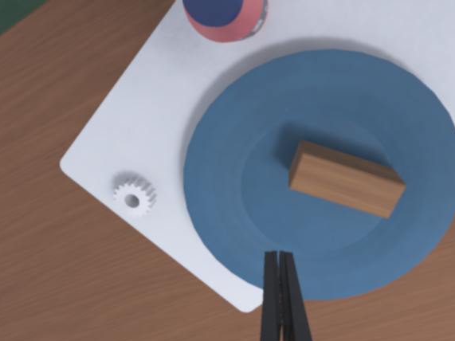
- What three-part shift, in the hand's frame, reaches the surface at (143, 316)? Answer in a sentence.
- The end effector reaches the surface at (143, 316) with its fingertips after moving 15.1 cm to the left, 23.6 cm down and 15.6 cm forward.
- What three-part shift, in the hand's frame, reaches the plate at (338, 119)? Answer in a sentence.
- The end effector reaches the plate with its fingertips after moving 5.6 cm to the right, 1.7 cm up and 15.4 cm forward.
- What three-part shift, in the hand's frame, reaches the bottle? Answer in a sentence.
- The end effector reaches the bottle with its fingertips after moving 2.7 cm to the left, 9.7 cm up and 7.2 cm forward.
